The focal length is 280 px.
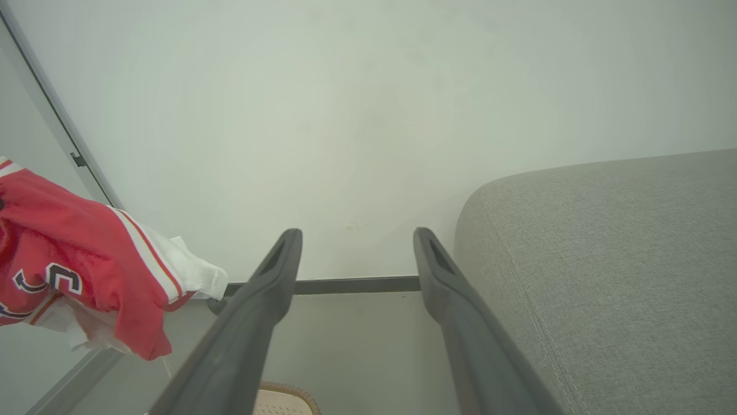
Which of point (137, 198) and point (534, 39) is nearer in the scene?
point (534, 39)

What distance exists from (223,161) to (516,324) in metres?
0.65

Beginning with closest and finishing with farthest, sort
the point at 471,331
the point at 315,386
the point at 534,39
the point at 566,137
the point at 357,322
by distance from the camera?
the point at 471,331 < the point at 534,39 < the point at 566,137 < the point at 315,386 < the point at 357,322

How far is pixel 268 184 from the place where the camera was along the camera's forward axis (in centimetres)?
64.8

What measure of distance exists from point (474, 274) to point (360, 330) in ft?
1.24

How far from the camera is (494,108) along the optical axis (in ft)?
1.62

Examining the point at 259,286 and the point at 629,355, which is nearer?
the point at 259,286

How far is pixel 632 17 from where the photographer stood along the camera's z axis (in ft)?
1.29

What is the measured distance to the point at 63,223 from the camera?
0.622ft

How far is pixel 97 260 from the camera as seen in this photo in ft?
0.66

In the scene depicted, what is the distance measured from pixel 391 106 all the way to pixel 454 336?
0.52 metres

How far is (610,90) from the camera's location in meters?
0.45

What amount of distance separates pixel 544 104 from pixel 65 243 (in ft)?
2.09

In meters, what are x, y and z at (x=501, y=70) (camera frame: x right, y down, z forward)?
(0.220, -0.267, 0.462)

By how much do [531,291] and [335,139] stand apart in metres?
0.45

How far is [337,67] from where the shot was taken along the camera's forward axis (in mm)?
500

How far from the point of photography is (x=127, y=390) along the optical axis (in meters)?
0.64

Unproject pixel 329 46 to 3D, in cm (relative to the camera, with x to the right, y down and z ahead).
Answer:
(-7.1, -32.2, 48.5)

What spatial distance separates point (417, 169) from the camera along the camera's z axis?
574mm

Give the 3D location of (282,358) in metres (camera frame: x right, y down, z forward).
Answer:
(-0.202, 0.298, 0.647)

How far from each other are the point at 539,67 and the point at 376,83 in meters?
0.27

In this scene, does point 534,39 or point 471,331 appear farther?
point 534,39

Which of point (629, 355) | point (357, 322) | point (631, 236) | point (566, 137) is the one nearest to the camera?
point (629, 355)
